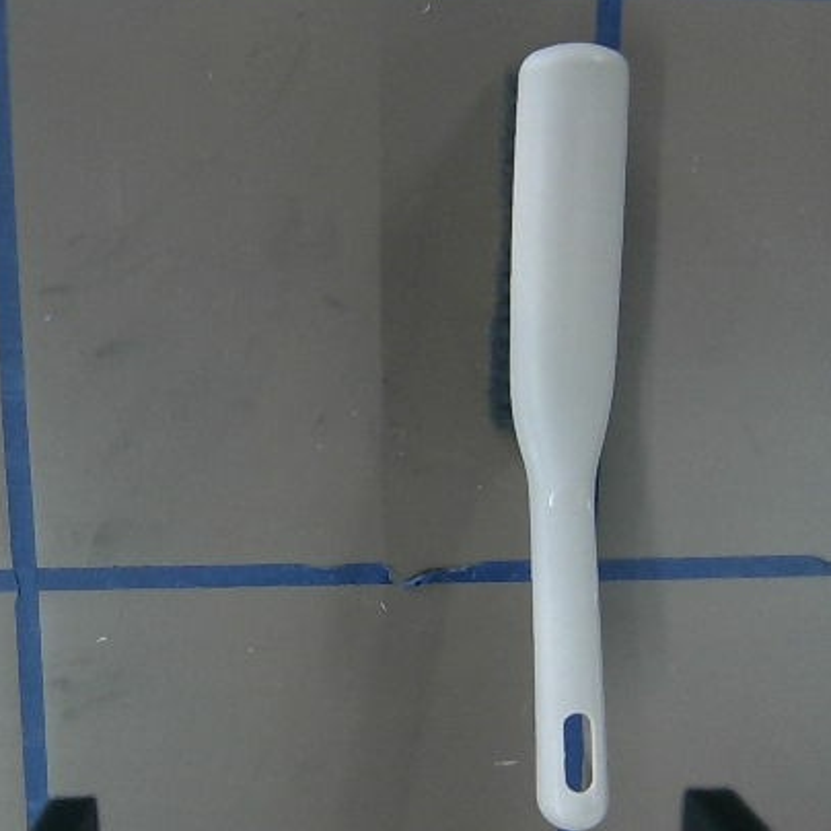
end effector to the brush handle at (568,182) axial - 18.0 centimeters
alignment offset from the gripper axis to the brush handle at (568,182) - right: 7.5 centimeters / up: 14.1 centimeters
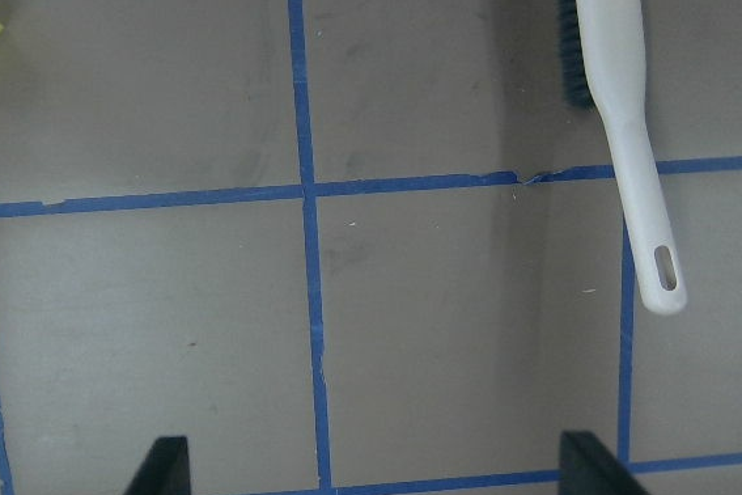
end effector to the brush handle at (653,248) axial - 21.3 centimeters
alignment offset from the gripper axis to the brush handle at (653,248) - right: 18.8 centimeters / up: 2.6 centimeters
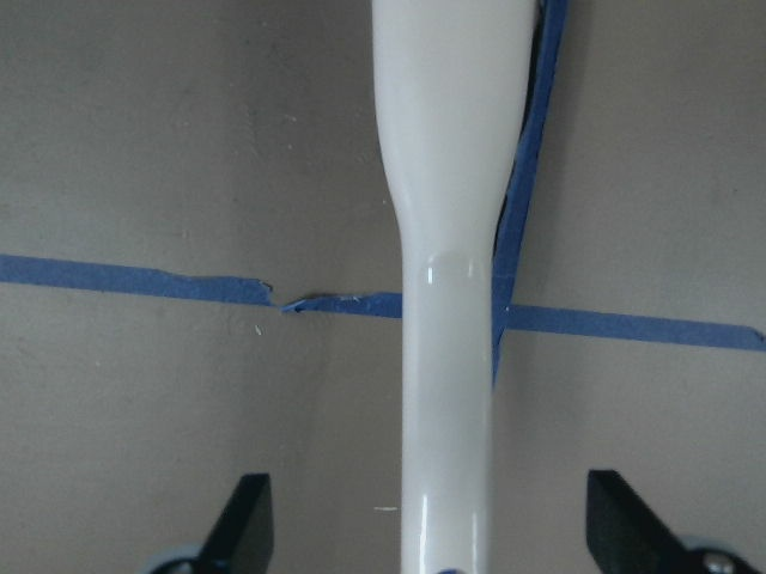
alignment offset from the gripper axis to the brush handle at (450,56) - right: 0.3 centimeters / up: 11.5 centimeters
